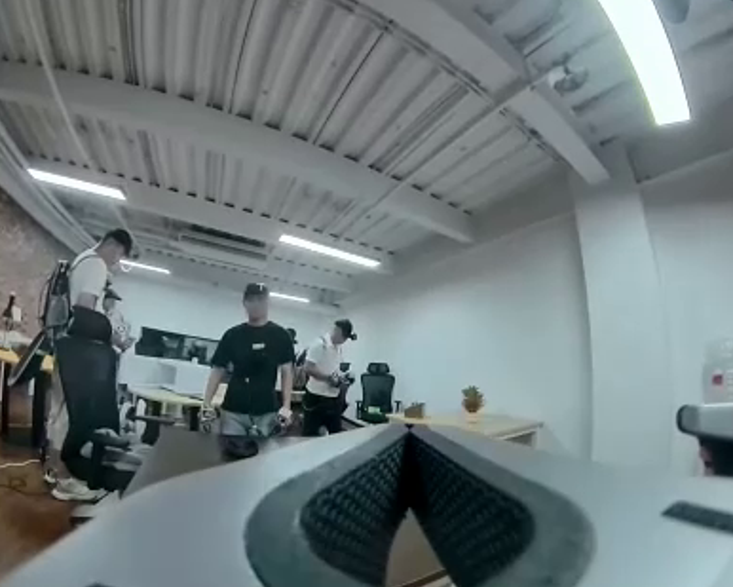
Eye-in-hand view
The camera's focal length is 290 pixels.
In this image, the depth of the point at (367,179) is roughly 256.7 cm.
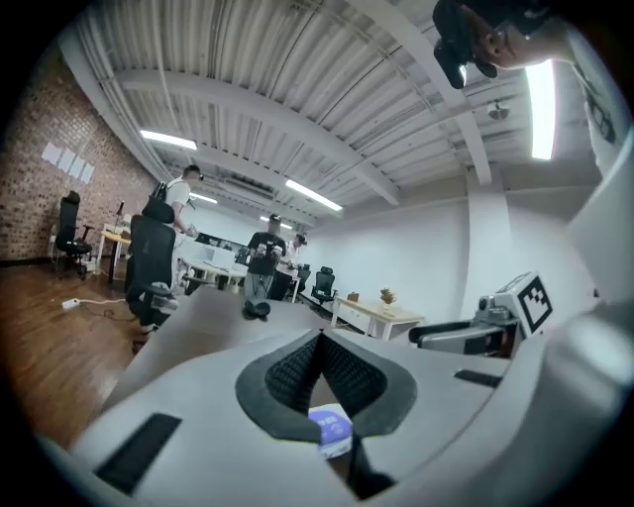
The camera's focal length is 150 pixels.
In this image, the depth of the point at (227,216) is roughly 472.6 cm.
